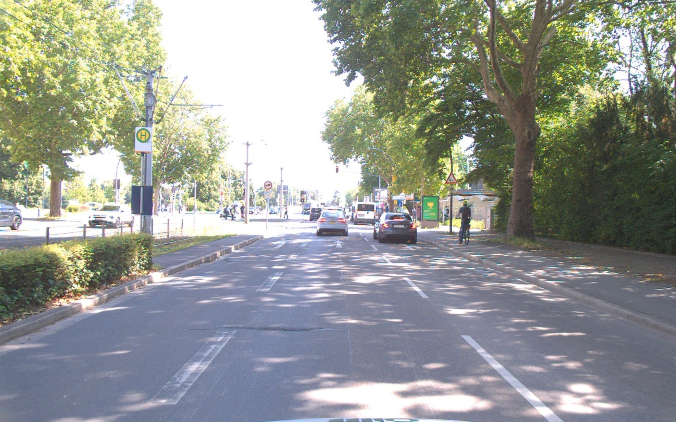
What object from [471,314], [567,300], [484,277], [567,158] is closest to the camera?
[471,314]

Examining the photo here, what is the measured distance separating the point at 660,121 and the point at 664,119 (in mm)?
167

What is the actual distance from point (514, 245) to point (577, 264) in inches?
217

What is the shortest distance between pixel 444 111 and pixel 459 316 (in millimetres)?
27693

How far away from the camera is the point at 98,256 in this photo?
1039 centimetres

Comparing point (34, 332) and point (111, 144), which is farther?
point (111, 144)

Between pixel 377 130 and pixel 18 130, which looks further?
pixel 377 130

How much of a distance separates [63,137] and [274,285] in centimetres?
3666

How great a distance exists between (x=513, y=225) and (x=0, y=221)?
26.3 metres

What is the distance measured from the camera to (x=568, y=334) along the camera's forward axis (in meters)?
7.51

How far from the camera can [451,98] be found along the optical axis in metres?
36.3

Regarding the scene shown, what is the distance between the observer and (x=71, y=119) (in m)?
39.0

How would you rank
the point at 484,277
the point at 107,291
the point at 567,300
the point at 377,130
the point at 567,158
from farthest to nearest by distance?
the point at 377,130
the point at 567,158
the point at 484,277
the point at 567,300
the point at 107,291

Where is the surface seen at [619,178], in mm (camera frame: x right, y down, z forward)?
(10153, -1018, 20882)

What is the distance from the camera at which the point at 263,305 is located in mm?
9083

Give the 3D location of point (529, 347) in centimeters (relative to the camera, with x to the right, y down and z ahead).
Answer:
(219, 158, 672)

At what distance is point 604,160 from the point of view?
22.5m

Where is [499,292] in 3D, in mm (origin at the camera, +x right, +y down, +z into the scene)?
(3080, 1612, 11252)

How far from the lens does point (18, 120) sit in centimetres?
4635

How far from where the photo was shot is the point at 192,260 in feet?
53.0

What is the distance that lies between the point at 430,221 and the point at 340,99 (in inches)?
1140

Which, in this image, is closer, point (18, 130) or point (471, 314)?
point (471, 314)

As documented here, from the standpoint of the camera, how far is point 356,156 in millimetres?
66417
